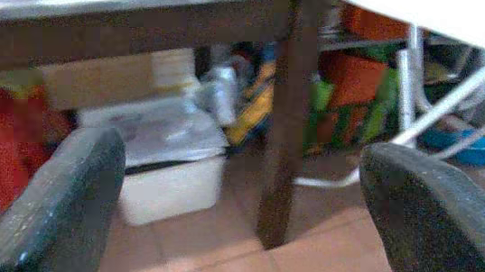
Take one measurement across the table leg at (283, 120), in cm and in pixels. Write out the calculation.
Real size ≈ 7.0 cm
Opposite edges: (272, 119), (303, 124)
Size in the image = √((303 − 272)² + (124 − 119)²) = 31 px
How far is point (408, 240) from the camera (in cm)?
7.9
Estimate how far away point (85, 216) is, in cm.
7.2
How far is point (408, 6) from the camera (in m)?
0.565
